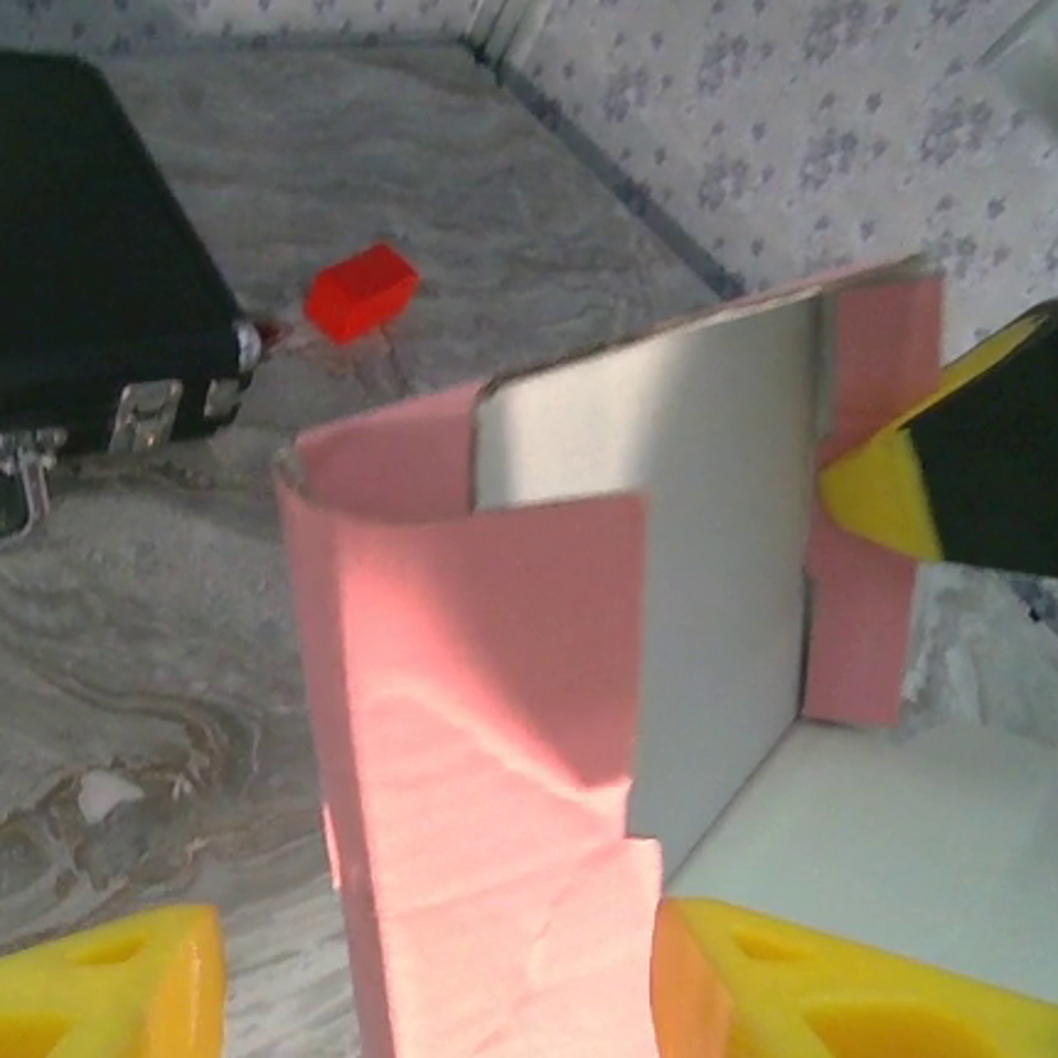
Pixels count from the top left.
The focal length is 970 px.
### Which side of the image should the red block at pixel (367,289) move toward to become horizontally centred?
Right.

### Is the red block at pixel (367,289) under 2 centimetres across?
No.

